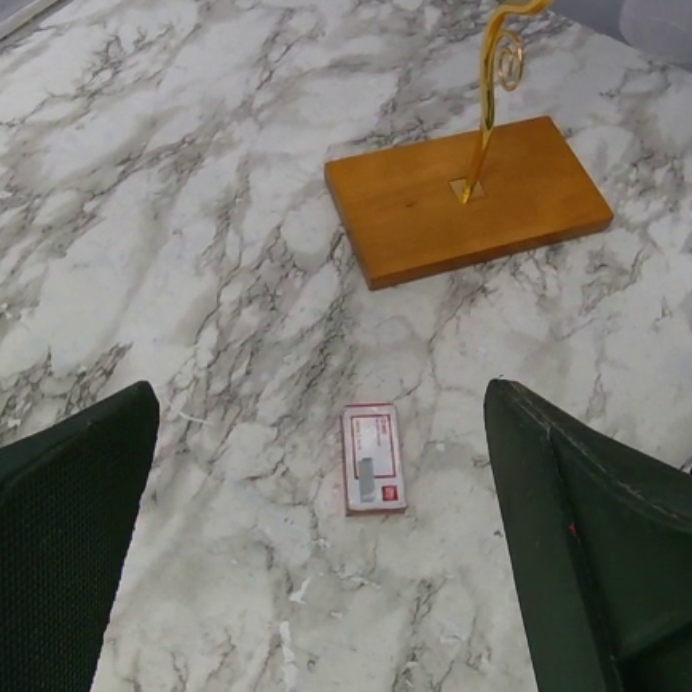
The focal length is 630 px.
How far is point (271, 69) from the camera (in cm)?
60.0
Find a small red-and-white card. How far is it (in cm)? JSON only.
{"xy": [372, 460], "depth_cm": 40.3}
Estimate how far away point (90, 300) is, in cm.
46.7
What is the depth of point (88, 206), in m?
0.509
